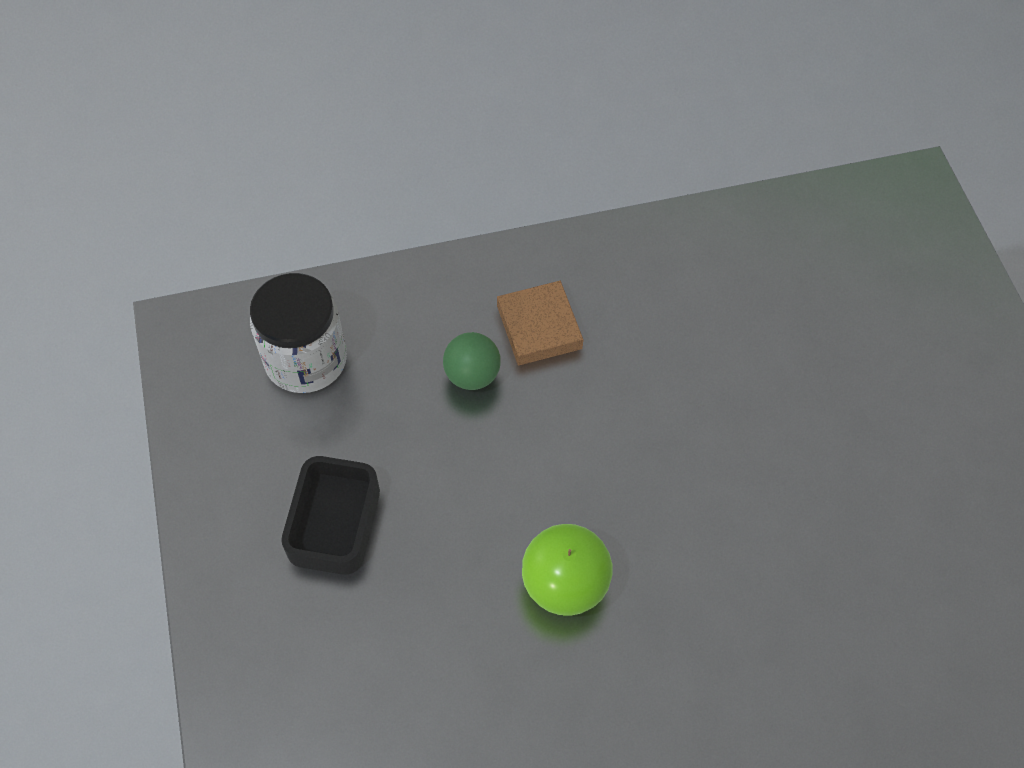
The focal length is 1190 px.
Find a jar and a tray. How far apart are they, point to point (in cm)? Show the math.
Jar: at (298, 332), depth ≈ 110.1 cm
Tray: at (331, 515), depth ≈ 111.9 cm
Difference across the image ≈ 17.3 cm
Depth difference = 111.9 - 110.1 = 1.8 cm
Distance = √(difference across the image² + depth difference²) = √(17.3² + 1.8²) = 17.4 cm
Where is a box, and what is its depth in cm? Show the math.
Position in the image: (539, 322)
Edge pixels: (506, 331), (572, 314)
Size in pixels = √((572 - 506)² + (331 - 314)²) = 68 px
Actual size ≈ 6.9 cm
Distance from the camera = focal length × actual size / size in pixels = 1190 × 6.9 / 68 = 120.8 cm
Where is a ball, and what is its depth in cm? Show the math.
Position in the image: (471, 361)
Edge pixels: (443, 361), (500, 361)
Size in pixels = 500 - 443 = 57 px
Actual size ≈ 5.5 cm
Distance from the camera = focal length × actual size / size in pixels = 1190 × 5.5 / 57 = 114.8 cm
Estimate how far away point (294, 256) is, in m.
2.295
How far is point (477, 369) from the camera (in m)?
1.145
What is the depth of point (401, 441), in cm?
116.0
